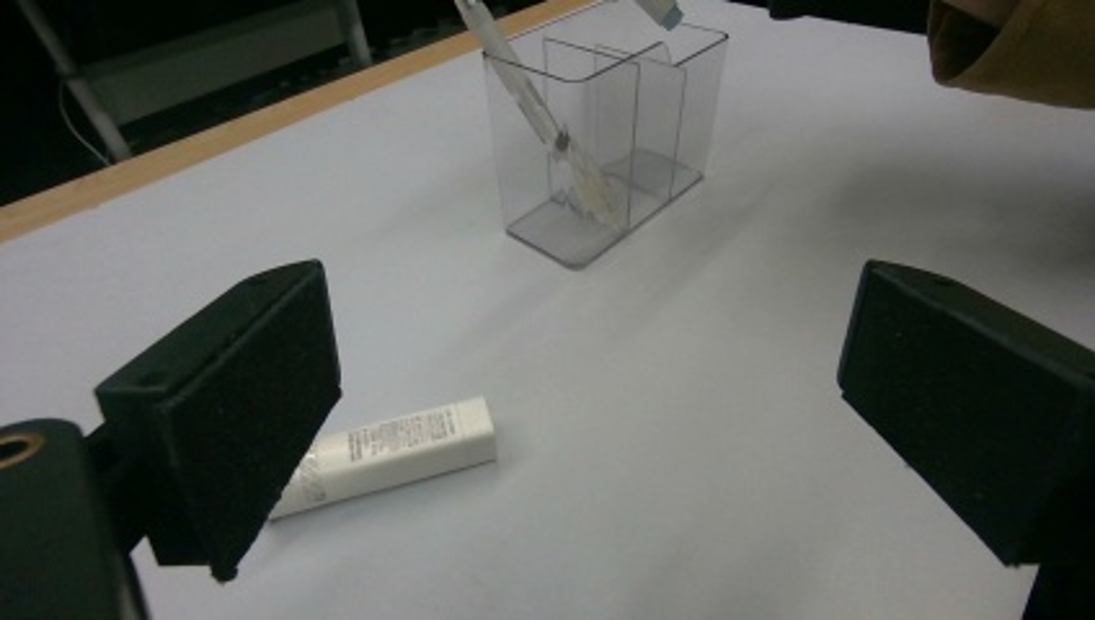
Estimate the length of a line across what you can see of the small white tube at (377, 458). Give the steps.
Physical size ~ 2.3 cm
Edges: (369, 428), (385, 487)
Apparent size = sqrt((385 - 369)**2 + (487 - 428)**2) = 61 px
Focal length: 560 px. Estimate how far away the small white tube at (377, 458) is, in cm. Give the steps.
Distance = focal length * physical size / apparent size = 560 * 2.3 / 61 = 21.1 cm
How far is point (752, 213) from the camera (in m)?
0.329
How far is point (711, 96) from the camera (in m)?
0.313
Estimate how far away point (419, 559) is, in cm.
19.3
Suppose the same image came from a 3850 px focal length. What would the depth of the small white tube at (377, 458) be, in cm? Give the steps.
Distance = focal length * physical size / apparent size = 3850 * 2.3 / 61 = 145.2 cm
